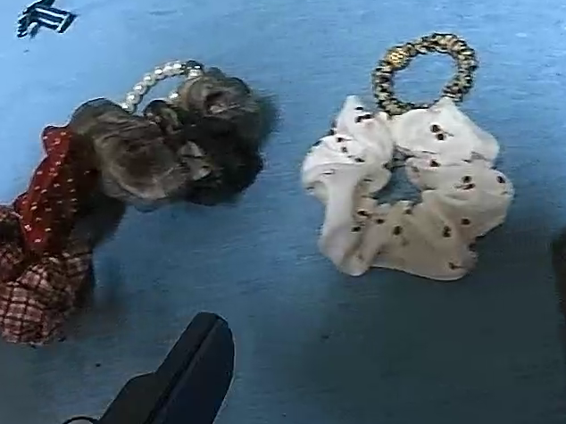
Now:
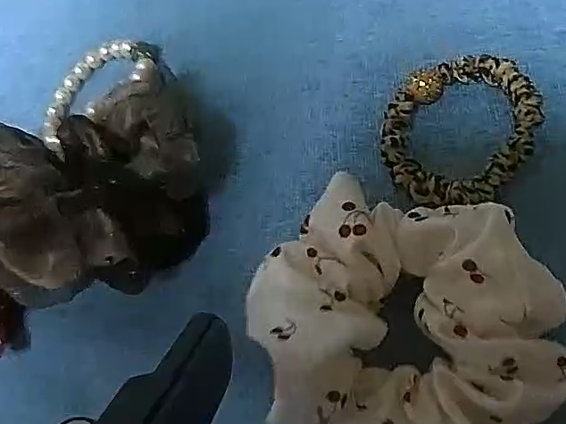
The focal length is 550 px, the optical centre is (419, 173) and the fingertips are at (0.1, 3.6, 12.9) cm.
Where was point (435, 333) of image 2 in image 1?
[420, 169]
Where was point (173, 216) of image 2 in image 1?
[238, 156]
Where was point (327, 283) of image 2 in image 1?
[350, 153]
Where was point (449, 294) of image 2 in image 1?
[426, 147]
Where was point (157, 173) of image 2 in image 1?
[232, 116]
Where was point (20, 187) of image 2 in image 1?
[135, 131]
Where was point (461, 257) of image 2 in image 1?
[431, 127]
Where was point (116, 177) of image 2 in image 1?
[203, 122]
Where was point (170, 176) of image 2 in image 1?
[240, 119]
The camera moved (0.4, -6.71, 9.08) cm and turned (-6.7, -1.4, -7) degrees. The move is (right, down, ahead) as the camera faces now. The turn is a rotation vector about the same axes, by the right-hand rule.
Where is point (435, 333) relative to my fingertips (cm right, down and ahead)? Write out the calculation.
In image 1: (420, 169)
Lens distortion: small
Without the rotation = (420, 169) rotated by (6.7, 1.4, 7) degrees = (438, 105)
Shift in y = 105 − 333 = -228 px
Pixels from centre = 105 − 173 = -68 px
Depth = (focal length × move down − pixels from centre × move ahead) / shift = (550 × (-6.71) − (-68) × 9.08) / (-228) = (-3690.5 − (-617.44)) / (-228) = -3073.06 / (-228) = 13.5 cm
Right of the camera ≈ 0.4 cm
Down from the camera ≈ 4.1 cm
Offset = (right, down, depth) − fingertips = (0.4, 4.1, 13.5) − (0.1, 3.6, 12.9) = (0.3, 0.5, 0.6) cm
Between the fingers? yes
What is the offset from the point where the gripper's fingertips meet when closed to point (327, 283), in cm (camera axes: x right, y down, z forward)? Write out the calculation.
In image 1: (350, 153)
Lens distortion: small
Without the rotation = (350, 153) rotated by (6.7, 1.4, 7) degrees = (370, 81)
Shift in y = 81 − 283 = -202 px
Pixels from centre = 81 − 173 = -92 px
Depth = (focal length × move down − pixels from centre × move ahead) / shift = (550 × (-6.71) − (-92) × 9.08) / (-202) = (-3690.5 − (-835.36)) / (-202) = -2855.14 / (-202) = 14.1 cm
Right of the camera = (x − centre x) × depth / focal length = (327 − 419) × 14.1 / 550 = -2.4 cm
Down from the camera = (y − centre y) × depth / focal length = (283 − 173) × 14.1 / 550 = 2.8 cm
Offset = (right, down, depth) − fingertips = (-2.4, 2.8, 14.1) − (0.1, 3.6, 12.9) = (-2.5, -0.8, 1.2) cm
Between the fingers? maybe
